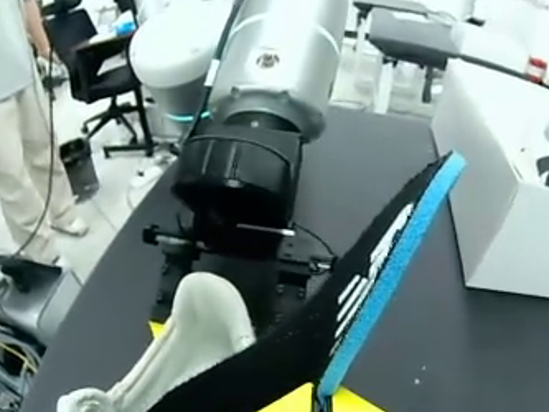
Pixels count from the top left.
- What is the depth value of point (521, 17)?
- Around 10.4 ft.
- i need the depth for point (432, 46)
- Around 4.1 ft.
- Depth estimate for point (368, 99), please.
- Around 9.1 ft.
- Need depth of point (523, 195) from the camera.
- Around 0.8 ft.
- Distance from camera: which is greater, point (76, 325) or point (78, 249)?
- Point (78, 249).
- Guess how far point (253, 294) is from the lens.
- Around 0.7 ft.
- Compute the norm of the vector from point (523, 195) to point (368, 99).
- Around 9.0 ft.
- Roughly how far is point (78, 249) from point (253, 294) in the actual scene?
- Around 4.9 ft.
